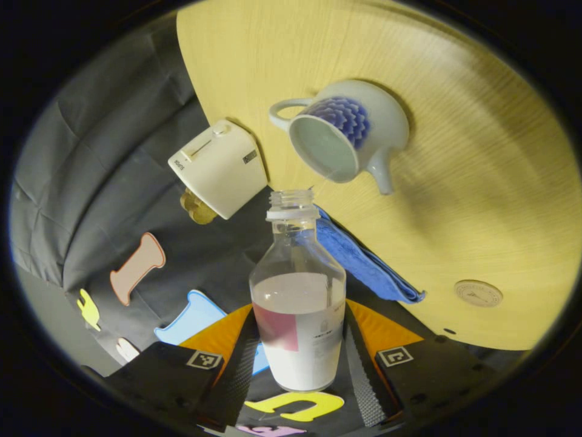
The white teapot at (351, 133): less than 4 cm from camera? Return JSON.
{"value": false}

Camera distance of the spot at (194, 343)? Use centimeters. Return JSON.
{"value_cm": 7.2}

Need depth of the spot at (336, 311) from the camera. Use centimeters. Return JSON.
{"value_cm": 9.8}

How far from the camera would you say the spot at (228, 99) is? Use centimeters. Return JSON.
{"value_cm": 26.0}

